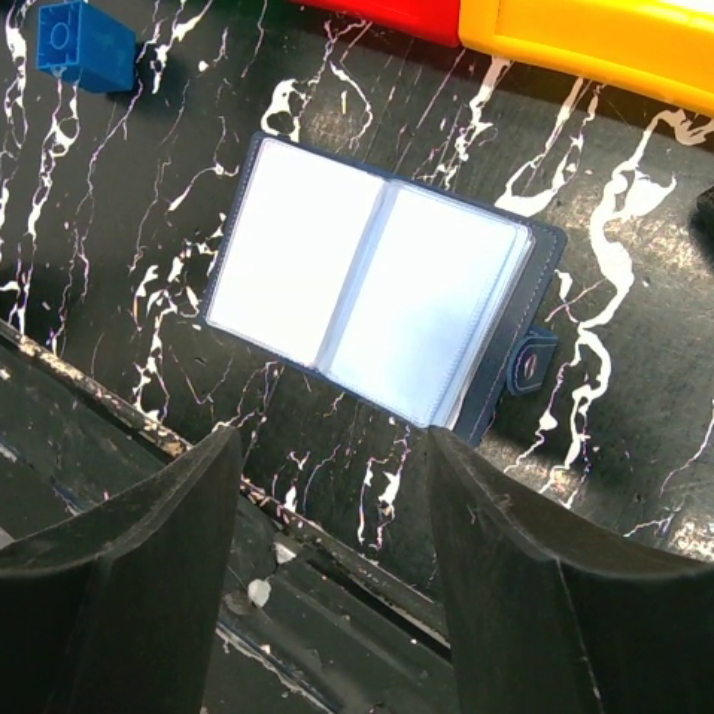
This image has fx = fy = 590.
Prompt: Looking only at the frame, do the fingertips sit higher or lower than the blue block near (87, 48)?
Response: lower

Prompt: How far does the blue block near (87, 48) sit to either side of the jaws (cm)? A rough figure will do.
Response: 13 cm left

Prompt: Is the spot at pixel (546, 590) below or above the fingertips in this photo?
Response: below

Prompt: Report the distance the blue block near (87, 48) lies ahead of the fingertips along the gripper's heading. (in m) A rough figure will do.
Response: 0.24 m

